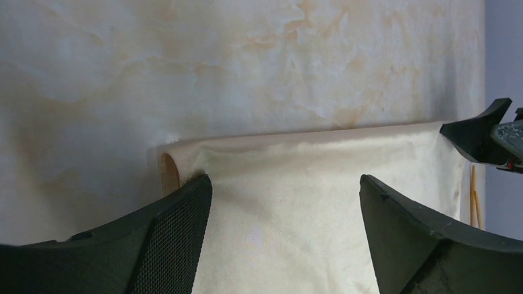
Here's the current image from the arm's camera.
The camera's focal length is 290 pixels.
Please estimate the fingertips' distance from the cloth at (x=284, y=252). I need it in cm. No need to be exact. Spell it out.
=> Eight centimetres
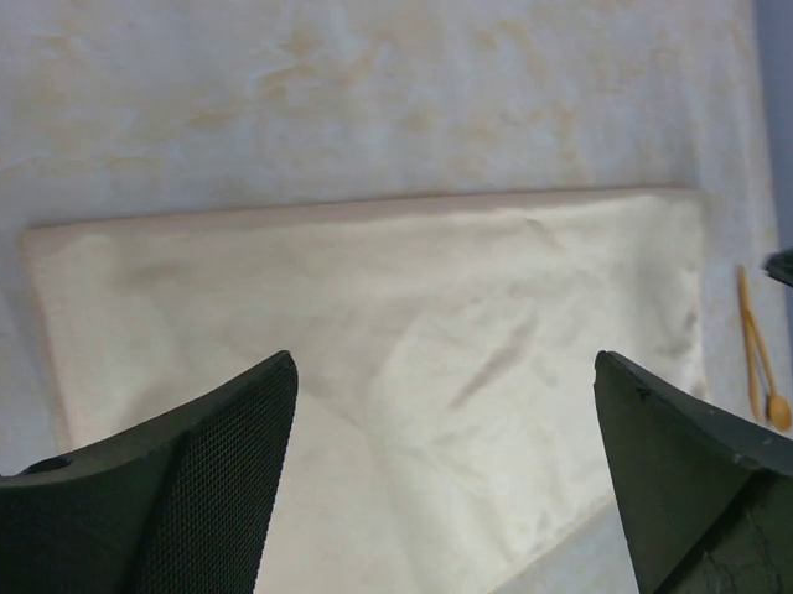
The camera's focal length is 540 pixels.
Please estimate the fingertips' distance from the cloth at (x=442, y=303). I need it in cm. No need to be exact. Spell it out.
=> Sixteen centimetres
